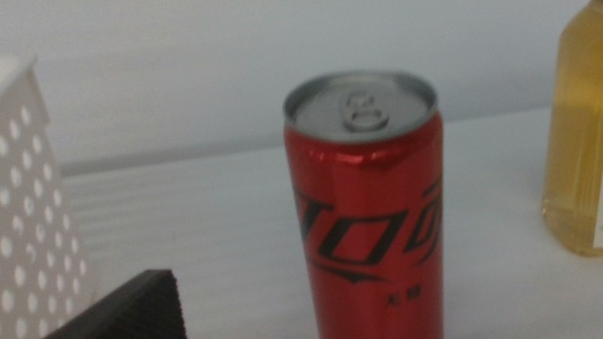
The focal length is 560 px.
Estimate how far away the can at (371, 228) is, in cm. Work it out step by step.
Real size: about 5.3 cm
Edges: (300, 231), (441, 227)
Size in pixels = sqrt((441 - 300)^2 + (231 - 227)^2) = 141 px
Distance = focal length * real size / size in pixels = 560 * 5.3 / 141 = 21.0 cm
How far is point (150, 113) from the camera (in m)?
0.473
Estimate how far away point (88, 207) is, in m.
0.419
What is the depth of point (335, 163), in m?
0.179
